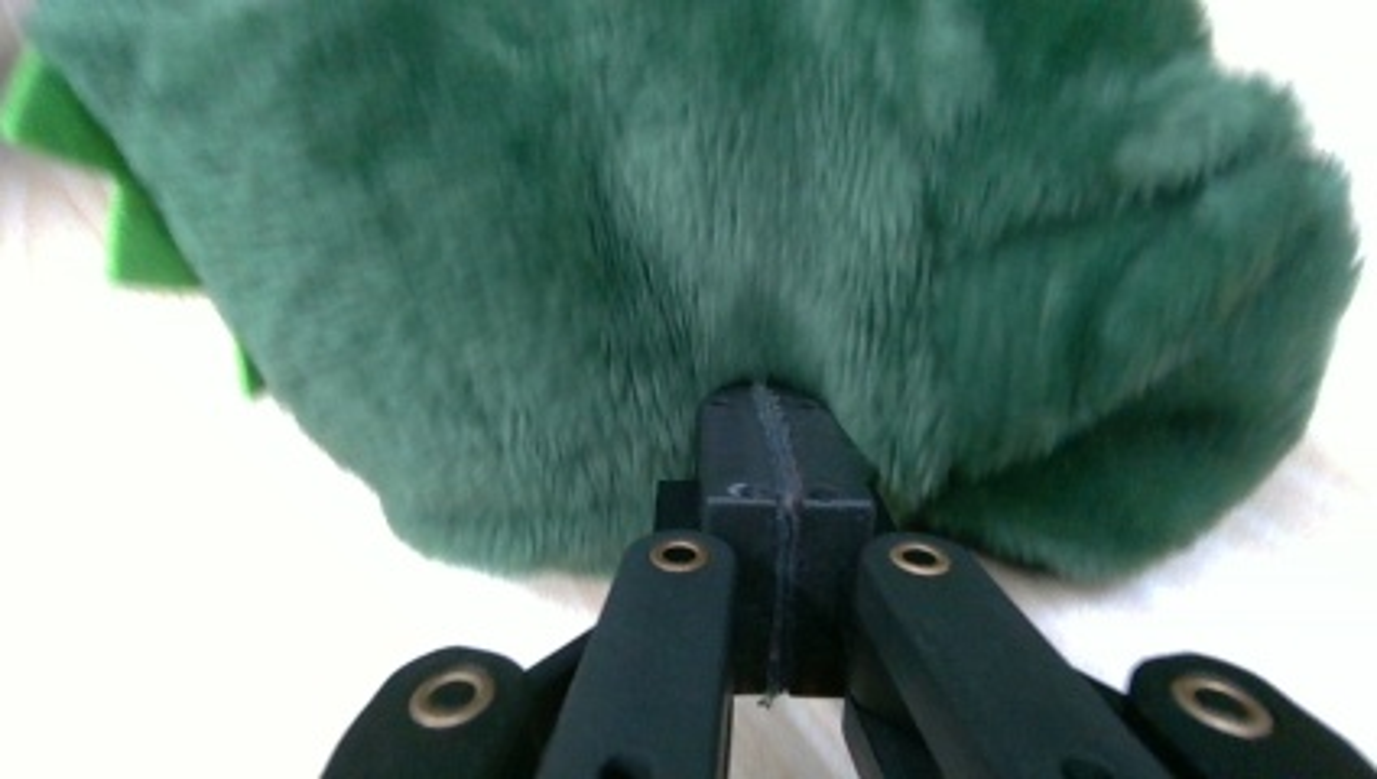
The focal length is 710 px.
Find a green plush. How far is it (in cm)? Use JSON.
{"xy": [537, 215], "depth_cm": 9.7}
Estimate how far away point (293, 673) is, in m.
0.116
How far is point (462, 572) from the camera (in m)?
0.112
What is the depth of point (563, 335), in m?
0.086
